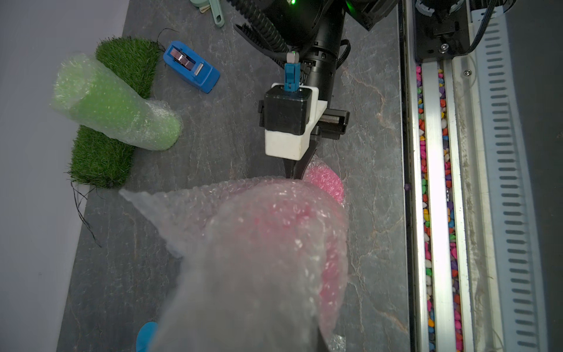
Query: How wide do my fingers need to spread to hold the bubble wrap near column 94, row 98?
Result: Around 0.085 m
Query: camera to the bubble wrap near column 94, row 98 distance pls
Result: Around 0.291 m
